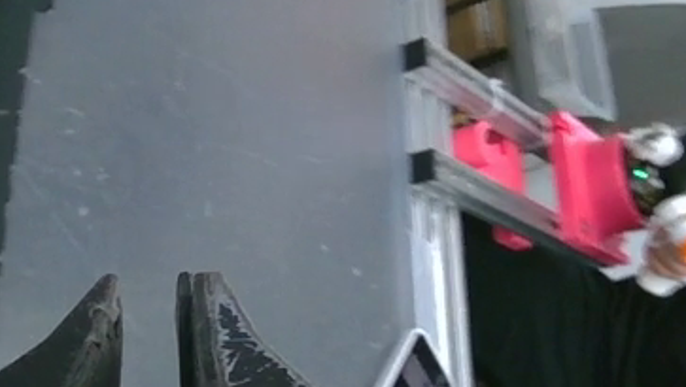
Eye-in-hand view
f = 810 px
the depth at the spot at (4, 182)?
[A] 39.9 centimeters
[B] 117.0 centimeters
[C] 68.3 centimeters
[D] 200.4 centimeters
-> [A] 39.9 centimeters
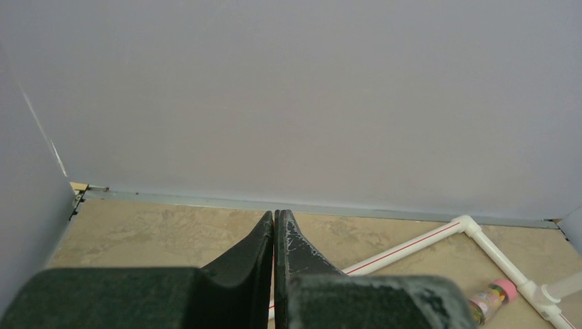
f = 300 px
the depth at the spot at (561, 314)?
[A] 54.6 centimeters
[B] 34.3 centimeters
-> [A] 54.6 centimeters
